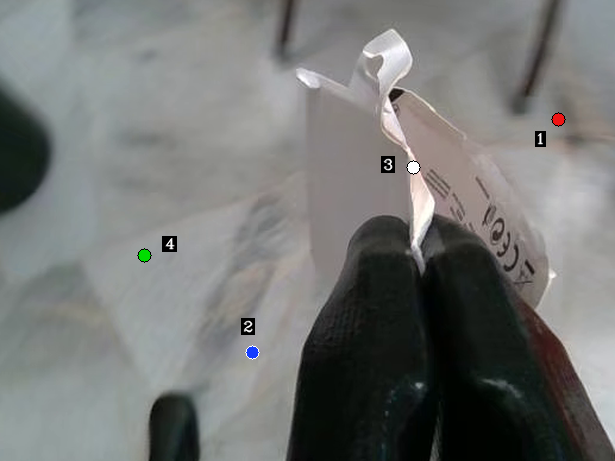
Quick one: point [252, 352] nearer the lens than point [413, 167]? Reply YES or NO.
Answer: NO
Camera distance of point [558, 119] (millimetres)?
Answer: 823 mm
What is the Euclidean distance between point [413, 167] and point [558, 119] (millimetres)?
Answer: 858 mm
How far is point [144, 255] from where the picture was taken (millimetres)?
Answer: 830 mm
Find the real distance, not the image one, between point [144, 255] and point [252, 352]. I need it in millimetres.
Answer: 253 mm
